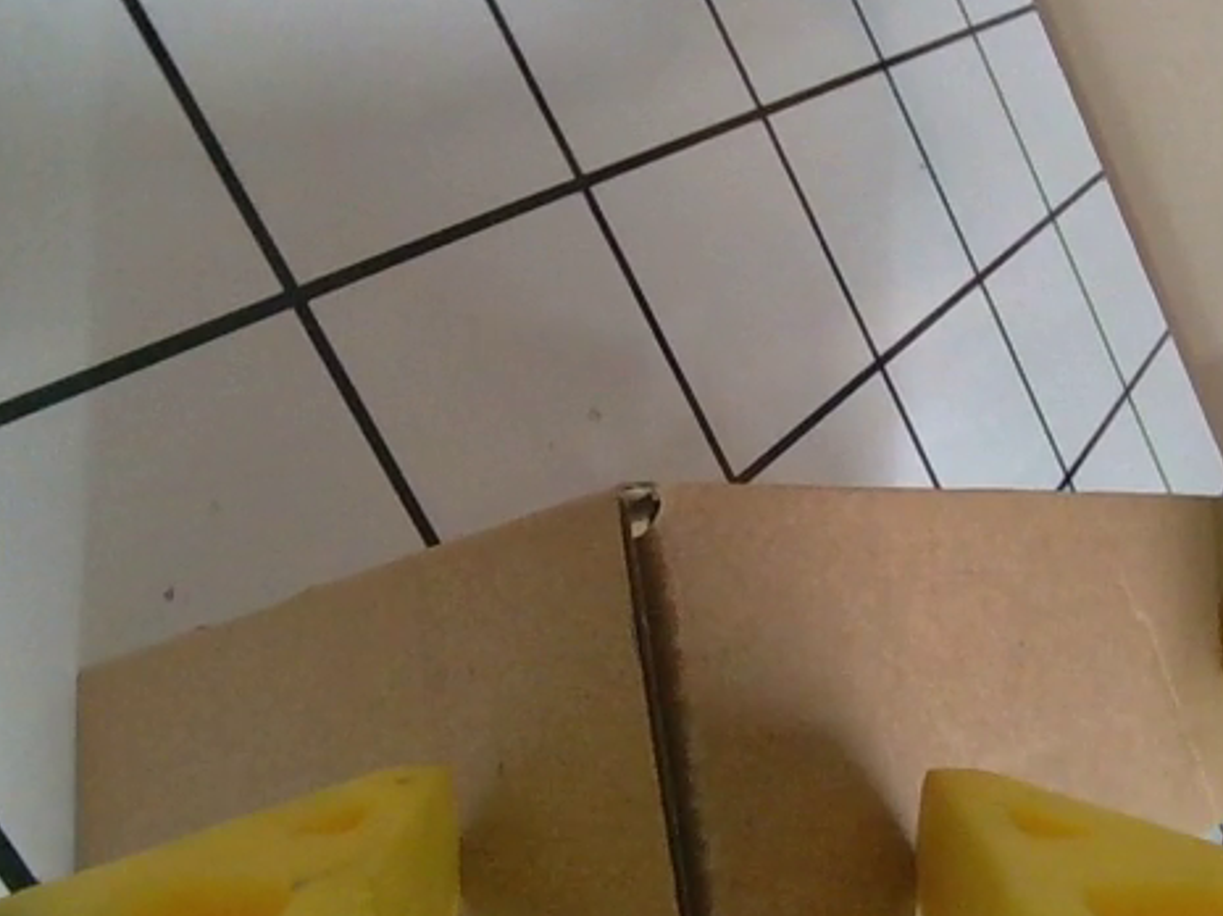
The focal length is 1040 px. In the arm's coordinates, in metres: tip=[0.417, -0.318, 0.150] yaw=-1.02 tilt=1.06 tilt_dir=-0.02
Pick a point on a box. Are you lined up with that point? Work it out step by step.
Box: pixel (687, 696)
Spot straight below the gripper: (684, 819)
Offset right in the picture ≈ -0.012 m
Offset up in the picture ≈ 0.009 m
Picture right, in the arm's axes = (cos(yaw), sin(yaw)) = (cos(-1.02), sin(-1.02)) = (0.523, -0.852)
Picture up, in the arm's axes = (-sin(yaw), cos(yaw)) = (0.852, 0.523)
Move = offset right · picture right + offset up · picture up = -0.012 · (0.523, -0.852) + 0.009 · (0.852, 0.523) = (0.001, 0.015) m
Goal = tip + move = (0.417, -0.318) + (0.001, 0.015) = (0.418, -0.303) m
Length of the move = √(0.001² + 0.015²) = 0.015 m
Lined up (within 0.02 m)? 0.015 < 0.02, so yes
